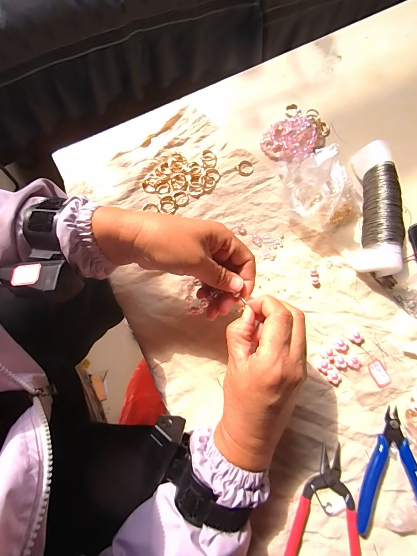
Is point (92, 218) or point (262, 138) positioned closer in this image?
point (92, 218)

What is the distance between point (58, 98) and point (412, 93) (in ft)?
2.87

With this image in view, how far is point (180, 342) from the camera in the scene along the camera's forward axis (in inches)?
12.91

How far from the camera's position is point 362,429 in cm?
29.9

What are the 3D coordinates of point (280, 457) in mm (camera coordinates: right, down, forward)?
(78, 195, 297)

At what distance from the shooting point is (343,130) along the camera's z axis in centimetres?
41.5

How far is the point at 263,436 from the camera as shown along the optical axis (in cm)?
23.6

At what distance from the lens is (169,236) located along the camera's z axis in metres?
0.24

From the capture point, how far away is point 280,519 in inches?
10.97

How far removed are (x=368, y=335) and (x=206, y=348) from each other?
0.633ft

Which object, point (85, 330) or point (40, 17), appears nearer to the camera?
point (85, 330)

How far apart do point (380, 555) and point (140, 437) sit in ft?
1.01

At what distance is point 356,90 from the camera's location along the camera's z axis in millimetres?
430

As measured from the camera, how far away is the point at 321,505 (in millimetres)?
282

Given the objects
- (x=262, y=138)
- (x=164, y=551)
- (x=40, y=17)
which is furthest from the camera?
(x=40, y=17)

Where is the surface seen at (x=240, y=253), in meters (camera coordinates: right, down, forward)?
(0.032, -0.024, 0.274)

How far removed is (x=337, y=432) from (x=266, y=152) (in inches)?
14.56

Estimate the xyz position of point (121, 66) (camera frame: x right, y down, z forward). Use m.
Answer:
(-0.243, -0.595, 0.768)

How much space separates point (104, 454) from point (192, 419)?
185 millimetres

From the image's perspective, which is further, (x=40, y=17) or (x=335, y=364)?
(x=40, y=17)

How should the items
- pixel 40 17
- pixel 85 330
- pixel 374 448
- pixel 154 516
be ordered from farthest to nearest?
pixel 40 17
pixel 85 330
pixel 374 448
pixel 154 516

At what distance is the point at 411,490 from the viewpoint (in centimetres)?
28.5

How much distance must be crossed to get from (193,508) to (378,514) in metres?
0.20
